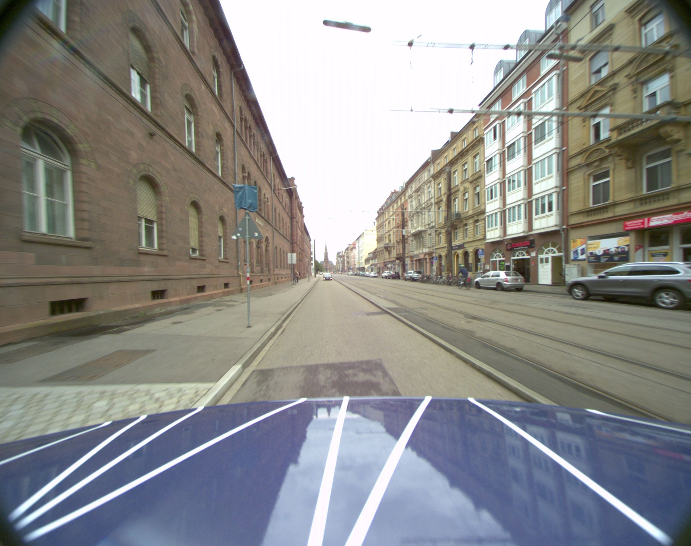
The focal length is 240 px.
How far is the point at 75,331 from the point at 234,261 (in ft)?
37.2

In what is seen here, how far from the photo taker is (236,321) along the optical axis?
7.96 m

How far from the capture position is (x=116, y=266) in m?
7.39

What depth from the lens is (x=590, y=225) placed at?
15.5 metres

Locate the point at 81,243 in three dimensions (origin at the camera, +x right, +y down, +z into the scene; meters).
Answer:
(-6.99, -0.84, 6.39)

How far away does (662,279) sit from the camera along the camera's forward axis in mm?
8884

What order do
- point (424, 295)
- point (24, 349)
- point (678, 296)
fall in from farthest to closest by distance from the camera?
point (424, 295) > point (678, 296) > point (24, 349)

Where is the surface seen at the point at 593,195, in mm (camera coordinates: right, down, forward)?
(15878, -5180, 15643)

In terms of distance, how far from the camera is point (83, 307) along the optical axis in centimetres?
627

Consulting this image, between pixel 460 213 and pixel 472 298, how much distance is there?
20.9m

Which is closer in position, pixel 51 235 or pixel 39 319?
pixel 39 319

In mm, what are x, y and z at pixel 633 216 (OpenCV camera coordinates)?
(15626, -3202, 13233)

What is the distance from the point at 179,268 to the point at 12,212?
5731 millimetres

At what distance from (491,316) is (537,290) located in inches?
485

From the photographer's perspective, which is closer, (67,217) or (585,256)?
(67,217)

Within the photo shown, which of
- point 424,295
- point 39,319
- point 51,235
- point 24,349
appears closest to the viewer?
point 24,349

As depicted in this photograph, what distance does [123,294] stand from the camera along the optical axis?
7469 mm

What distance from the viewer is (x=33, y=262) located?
17.3 ft

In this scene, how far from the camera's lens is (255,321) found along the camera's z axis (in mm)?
8023

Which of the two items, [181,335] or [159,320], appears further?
[159,320]

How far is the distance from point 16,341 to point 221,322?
12.7 feet

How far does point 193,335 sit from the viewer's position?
20.0 feet

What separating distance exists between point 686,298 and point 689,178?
7585 mm
